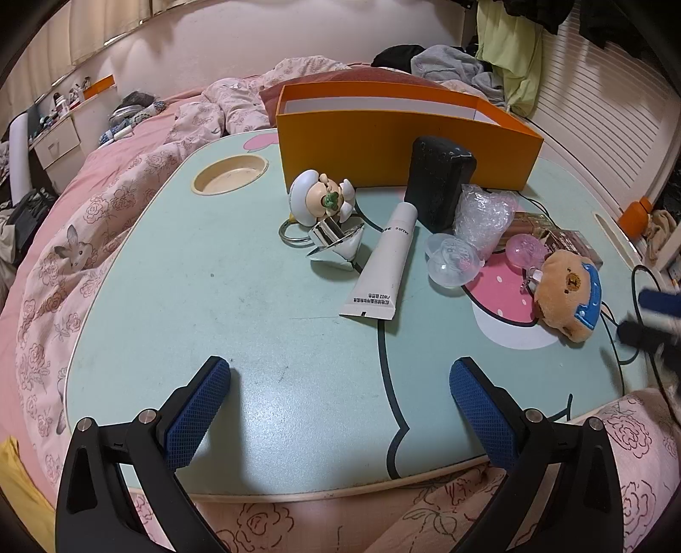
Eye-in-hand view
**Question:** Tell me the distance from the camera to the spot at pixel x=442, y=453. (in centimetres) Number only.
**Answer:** 8.7

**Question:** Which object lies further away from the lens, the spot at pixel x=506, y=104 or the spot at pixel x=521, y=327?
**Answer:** spot at pixel x=506, y=104

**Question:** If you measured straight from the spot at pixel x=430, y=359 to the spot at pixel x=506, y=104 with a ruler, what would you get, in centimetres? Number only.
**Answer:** 108.6

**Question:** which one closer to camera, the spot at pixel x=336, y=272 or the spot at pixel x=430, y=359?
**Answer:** spot at pixel x=430, y=359

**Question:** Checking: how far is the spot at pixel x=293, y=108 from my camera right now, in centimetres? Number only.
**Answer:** 25.6

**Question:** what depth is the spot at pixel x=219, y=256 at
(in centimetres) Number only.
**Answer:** 15.6

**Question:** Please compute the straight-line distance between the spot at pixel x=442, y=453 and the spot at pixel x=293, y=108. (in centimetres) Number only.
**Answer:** 33.3

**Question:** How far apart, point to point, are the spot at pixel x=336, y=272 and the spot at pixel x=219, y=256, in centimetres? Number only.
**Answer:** 7.6

